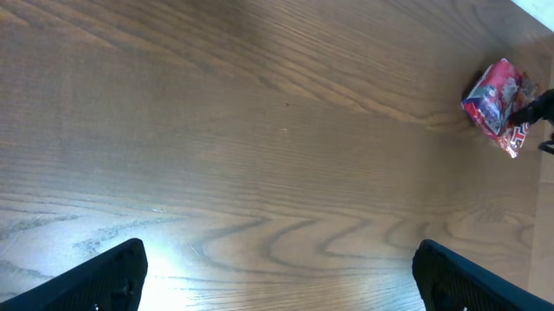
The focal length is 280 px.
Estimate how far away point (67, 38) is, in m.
0.281
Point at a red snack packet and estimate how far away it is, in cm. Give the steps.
Position in the image: (505, 91)
Endpoints: (485, 133), (527, 79)
Size in the image = sqrt((527 - 485)**2 + (133 - 79)**2) = 68 px
True size ~ 13.2 cm
Depth = focal length * true size / size in the image = 280 * 13.2 / 68 = 54.4 cm
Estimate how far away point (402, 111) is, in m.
0.503
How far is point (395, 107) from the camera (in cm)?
49.5
